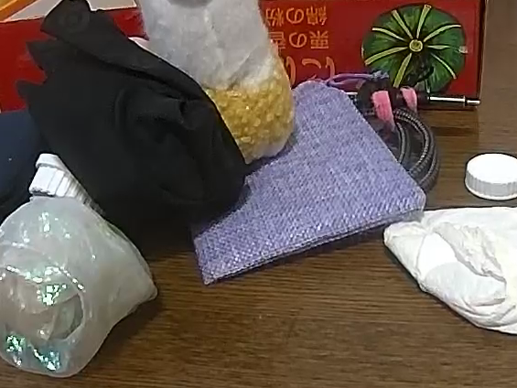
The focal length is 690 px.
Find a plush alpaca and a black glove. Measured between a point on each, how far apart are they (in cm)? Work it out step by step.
Plush alpaca: at (210, 30), depth ≈ 26.8 cm
Black glove: at (133, 131), depth ≈ 25.9 cm
Difference in the image plane ≈ 5.1 cm
Depth difference = 26.8 - 25.9 = 0.9 cm
Straight-line distance = √(difference in the image plane² + depth difference²) = √(5.1² + 0.9²) = 5.2 cm
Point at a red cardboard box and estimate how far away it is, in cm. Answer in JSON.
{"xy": [425, 35], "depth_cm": 36.9}
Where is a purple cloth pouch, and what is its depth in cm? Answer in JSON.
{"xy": [311, 186], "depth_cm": 29.6}
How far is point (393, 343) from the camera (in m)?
0.240
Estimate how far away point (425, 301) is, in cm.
25.7
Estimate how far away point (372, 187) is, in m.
0.291
